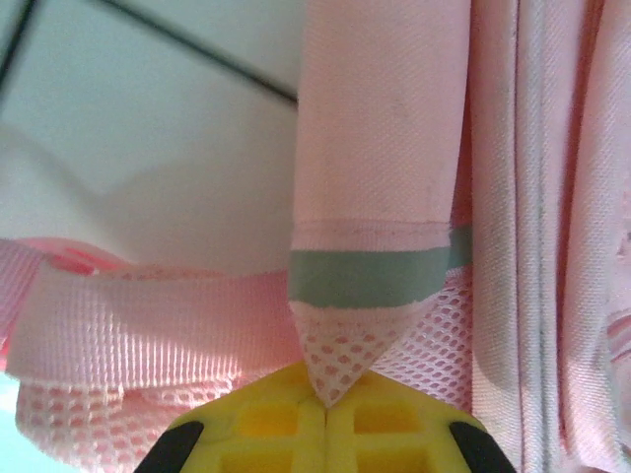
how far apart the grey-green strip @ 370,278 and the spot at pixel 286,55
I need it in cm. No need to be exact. That's roughly 8 cm.
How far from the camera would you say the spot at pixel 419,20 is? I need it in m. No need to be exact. Estimated at 0.07 m.
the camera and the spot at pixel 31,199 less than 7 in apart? yes
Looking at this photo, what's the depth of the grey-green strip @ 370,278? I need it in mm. That's 73 mm.
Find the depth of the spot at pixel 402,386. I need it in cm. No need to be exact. 8 cm, roughly.
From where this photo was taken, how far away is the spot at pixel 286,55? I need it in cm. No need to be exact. Depth: 12 cm.
